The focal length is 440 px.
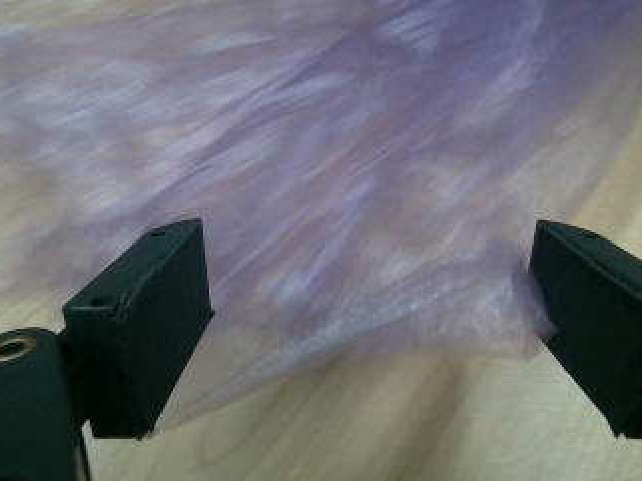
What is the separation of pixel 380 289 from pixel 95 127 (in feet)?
0.45

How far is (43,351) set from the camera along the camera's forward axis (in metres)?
0.06

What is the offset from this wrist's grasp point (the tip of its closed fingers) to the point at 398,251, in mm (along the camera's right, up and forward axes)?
(13, 3, 35)

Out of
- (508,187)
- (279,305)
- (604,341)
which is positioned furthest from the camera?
(508,187)

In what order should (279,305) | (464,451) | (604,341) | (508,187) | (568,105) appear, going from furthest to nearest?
(568,105) > (508,187) > (279,305) > (464,451) > (604,341)

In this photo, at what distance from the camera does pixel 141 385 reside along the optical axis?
70mm

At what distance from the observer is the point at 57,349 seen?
0.06 m

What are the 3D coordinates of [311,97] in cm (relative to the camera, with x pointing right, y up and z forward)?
(-0.4, 6.2, 18.8)

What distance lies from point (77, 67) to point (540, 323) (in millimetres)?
218

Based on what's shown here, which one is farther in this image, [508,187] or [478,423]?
[508,187]

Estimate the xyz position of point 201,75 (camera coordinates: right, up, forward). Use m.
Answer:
(-0.054, 0.075, 0.197)

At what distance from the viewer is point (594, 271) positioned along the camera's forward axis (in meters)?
0.07

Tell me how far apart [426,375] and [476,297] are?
0.03m

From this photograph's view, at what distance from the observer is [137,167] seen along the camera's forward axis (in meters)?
0.17

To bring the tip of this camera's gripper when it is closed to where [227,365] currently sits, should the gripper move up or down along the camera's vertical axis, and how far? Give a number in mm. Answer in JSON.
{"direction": "down", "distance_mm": 30}

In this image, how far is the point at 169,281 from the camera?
0.263ft

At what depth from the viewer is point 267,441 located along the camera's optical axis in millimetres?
117

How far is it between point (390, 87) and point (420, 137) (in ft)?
0.10

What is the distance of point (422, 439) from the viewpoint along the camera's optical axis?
11.6 cm

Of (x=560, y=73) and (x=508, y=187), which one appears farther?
(x=560, y=73)

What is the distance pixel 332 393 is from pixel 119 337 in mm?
73

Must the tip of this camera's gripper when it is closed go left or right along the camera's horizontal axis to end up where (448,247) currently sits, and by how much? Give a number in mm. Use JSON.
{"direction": "right", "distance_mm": 30}

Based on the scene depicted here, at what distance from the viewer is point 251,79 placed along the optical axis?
0.640ft

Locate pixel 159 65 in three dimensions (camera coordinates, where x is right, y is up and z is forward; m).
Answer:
(-0.074, 0.081, 0.202)

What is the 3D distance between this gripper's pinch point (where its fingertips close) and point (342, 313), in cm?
3.0

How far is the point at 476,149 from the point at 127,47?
0.555 ft
